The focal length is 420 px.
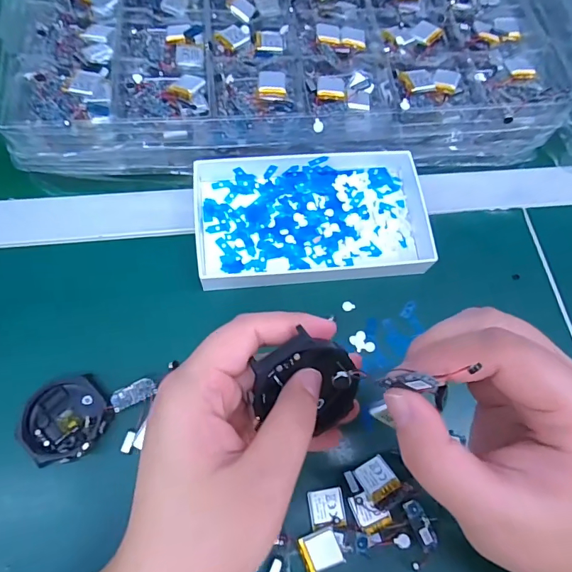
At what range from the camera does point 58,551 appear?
9.85 inches

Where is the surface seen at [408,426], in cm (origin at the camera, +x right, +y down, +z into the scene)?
(4.4, 5.1, 15.3)

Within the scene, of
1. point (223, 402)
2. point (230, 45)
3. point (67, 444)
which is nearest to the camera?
point (223, 402)

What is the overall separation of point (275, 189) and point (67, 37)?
0.20 m

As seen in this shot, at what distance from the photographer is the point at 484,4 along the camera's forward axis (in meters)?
0.39

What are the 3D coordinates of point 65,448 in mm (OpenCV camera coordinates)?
(-137, 101, 262)

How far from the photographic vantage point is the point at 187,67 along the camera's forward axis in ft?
1.09

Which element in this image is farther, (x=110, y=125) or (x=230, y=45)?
(x=230, y=45)

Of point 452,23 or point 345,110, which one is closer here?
point 345,110

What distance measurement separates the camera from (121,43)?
0.34 meters

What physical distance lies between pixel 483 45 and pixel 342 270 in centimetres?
23.6

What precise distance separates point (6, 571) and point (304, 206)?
0.30m

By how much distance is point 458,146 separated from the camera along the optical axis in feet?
1.18

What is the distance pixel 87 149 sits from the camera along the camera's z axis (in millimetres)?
328

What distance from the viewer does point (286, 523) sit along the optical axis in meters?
0.26

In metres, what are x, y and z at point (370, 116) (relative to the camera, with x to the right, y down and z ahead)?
(0.068, -0.136, 0.339)

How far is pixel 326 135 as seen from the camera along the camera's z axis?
1.126 ft

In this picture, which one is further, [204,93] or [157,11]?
[157,11]

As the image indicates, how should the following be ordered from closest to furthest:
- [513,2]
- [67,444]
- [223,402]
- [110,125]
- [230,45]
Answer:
[223,402] < [67,444] < [110,125] < [230,45] < [513,2]

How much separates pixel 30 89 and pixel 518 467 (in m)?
0.38

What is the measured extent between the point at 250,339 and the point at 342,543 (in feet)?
0.52

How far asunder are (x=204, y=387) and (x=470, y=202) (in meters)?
0.31

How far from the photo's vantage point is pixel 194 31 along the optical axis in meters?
0.34
